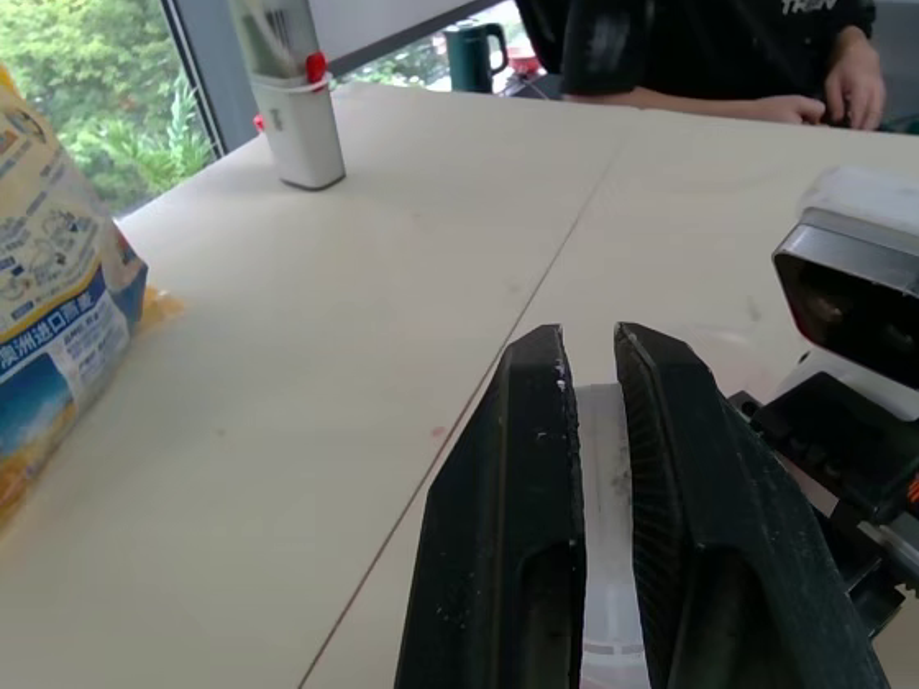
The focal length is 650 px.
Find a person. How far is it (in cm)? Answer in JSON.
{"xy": [704, 2], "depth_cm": 87.4}
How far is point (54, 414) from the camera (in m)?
0.315
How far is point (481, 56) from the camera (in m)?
1.444
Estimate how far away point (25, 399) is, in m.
0.298
